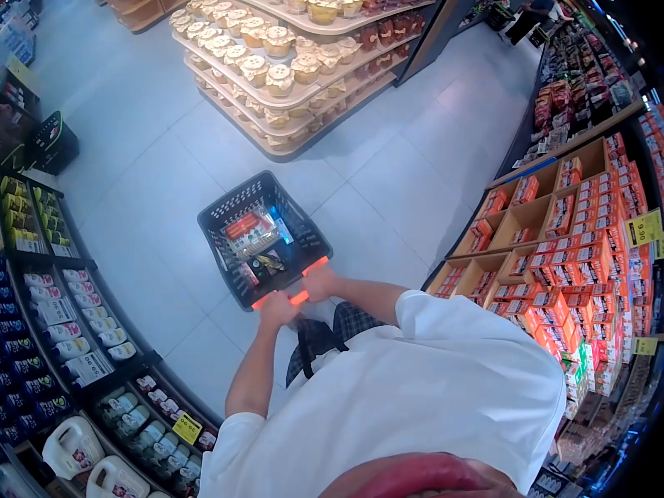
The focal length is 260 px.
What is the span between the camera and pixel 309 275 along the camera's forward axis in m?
0.653

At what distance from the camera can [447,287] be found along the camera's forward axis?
140.6 centimetres

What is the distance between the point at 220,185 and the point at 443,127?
1.794m

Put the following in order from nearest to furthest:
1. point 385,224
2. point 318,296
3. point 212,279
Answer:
point 318,296 → point 212,279 → point 385,224

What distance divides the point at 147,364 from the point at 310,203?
4.549 feet

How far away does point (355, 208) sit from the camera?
153.9cm

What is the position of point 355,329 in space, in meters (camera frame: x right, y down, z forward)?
(0.073, 0.233, 0.725)

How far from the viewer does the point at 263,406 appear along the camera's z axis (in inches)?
15.45

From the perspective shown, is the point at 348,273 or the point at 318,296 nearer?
the point at 318,296

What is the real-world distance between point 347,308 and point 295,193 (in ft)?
2.657

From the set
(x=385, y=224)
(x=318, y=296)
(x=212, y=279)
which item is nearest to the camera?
(x=318, y=296)

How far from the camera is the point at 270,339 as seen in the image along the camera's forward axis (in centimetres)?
54.9

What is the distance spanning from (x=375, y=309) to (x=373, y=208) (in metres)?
1.151

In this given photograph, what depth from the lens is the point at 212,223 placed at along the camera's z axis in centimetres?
104.3

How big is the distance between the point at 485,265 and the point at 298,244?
41.57 inches

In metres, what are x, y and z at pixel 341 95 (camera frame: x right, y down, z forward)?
(0.072, -0.842, 1.244)

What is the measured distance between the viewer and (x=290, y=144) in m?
1.376

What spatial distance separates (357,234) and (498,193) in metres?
1.117

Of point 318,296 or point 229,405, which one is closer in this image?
point 229,405

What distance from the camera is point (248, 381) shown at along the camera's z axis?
0.403 meters

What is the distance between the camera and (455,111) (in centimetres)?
181.8

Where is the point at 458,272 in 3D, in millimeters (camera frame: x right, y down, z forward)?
(797, 153, 1471)
